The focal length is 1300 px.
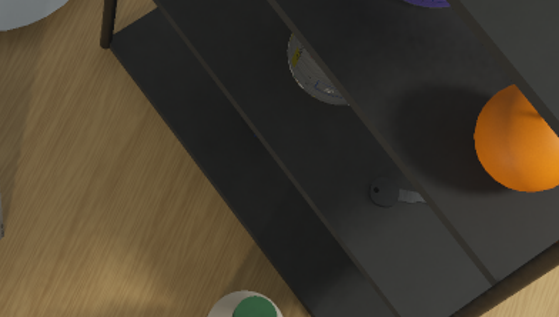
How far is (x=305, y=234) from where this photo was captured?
105.8 centimetres

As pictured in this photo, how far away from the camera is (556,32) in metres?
0.601

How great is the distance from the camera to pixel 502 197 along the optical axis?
0.746m

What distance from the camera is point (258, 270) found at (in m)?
1.051

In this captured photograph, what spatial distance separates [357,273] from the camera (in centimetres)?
105.5

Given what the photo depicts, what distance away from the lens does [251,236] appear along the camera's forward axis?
41.62 inches

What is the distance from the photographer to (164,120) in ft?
3.532

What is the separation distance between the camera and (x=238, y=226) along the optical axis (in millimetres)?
1060
